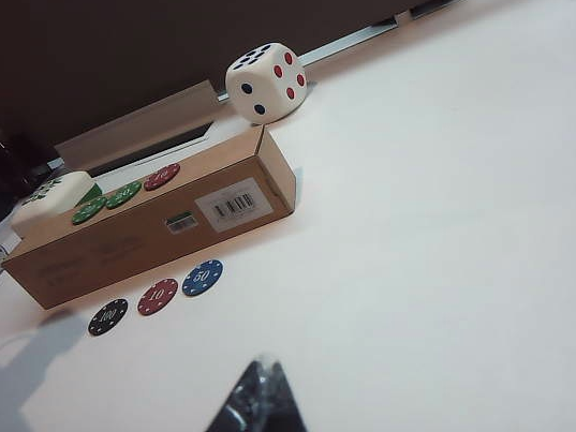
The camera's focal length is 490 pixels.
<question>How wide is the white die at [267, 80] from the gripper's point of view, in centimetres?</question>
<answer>roughly 10.9 cm</answer>
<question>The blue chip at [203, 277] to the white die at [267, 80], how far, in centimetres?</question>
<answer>Around 28.8 cm, point to point.</answer>
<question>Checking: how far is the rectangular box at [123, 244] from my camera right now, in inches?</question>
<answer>Approximately 18.1 in.</answer>
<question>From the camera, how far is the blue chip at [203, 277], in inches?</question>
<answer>It's about 16.4 in away.</answer>
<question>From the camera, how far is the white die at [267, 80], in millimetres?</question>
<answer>Somewhere near 615 mm.</answer>
